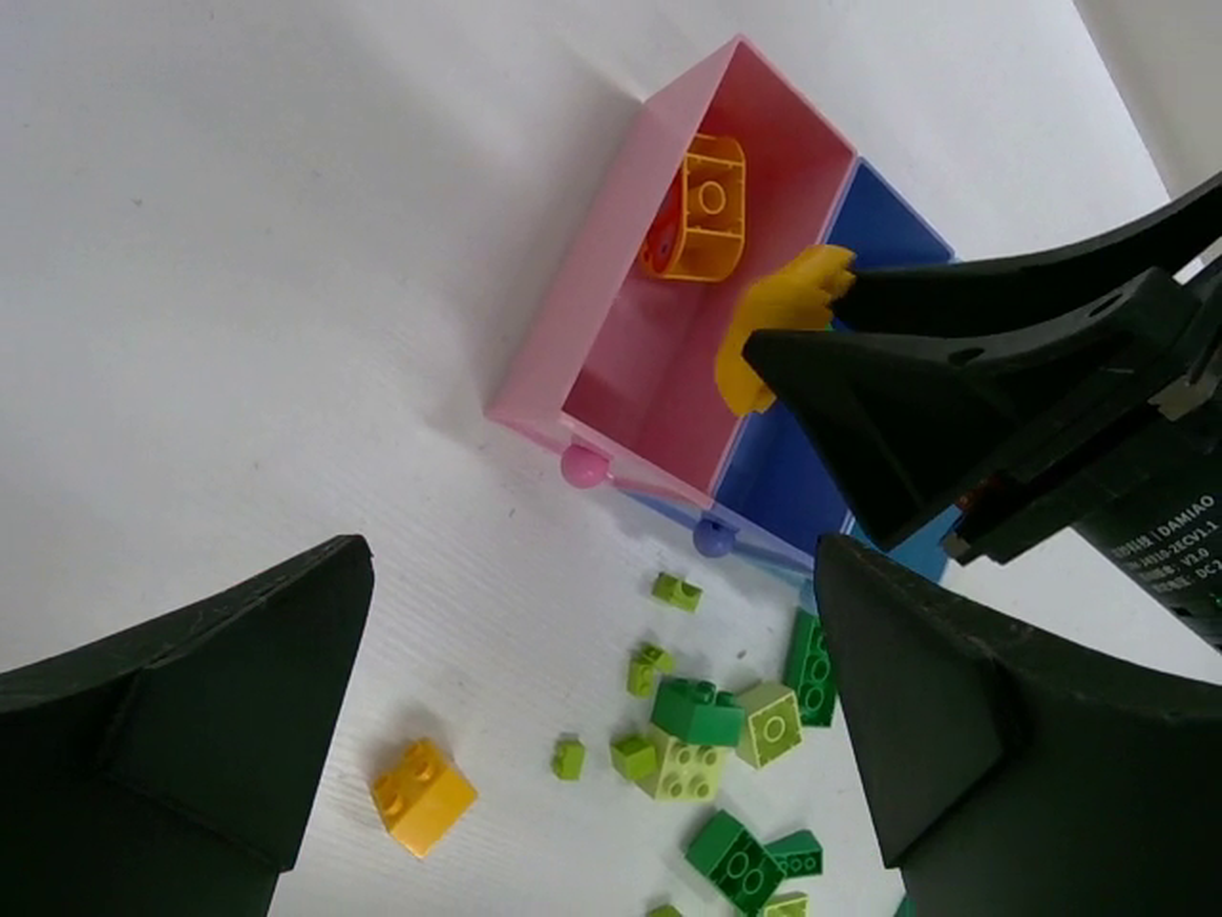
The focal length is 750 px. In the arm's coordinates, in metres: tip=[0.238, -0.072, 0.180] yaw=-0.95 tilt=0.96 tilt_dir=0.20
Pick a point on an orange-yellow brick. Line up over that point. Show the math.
Orange-yellow brick: pixel (422, 797)
Going straight down, the gripper lands at: (384, 493)
Gap right in the picture ≈ 0.005 m
Gap up in the picture ≈ -0.115 m
Picture right, in the arm's axes = (cos(yaw), sin(yaw)) = (cos(-0.95), sin(-0.95)) = (0.582, -0.813)
Picture up, in the arm's axes = (-sin(yaw), cos(yaw)) = (0.813, 0.582)
Move = gap right × picture right + gap up × picture up = 0.005 × (0.582, -0.813) + (-0.115) × (0.813, 0.582) = (-0.091, -0.071) m
New position = tip + move = (0.238, -0.072) + (-0.091, -0.071) = (0.147, -0.143) m
Distance to move = √((-0.091)² + (-0.071)²) = 0.115 m
Lined up before moving (within 0.02 m)? 0.115 ≥ 0.02, so no
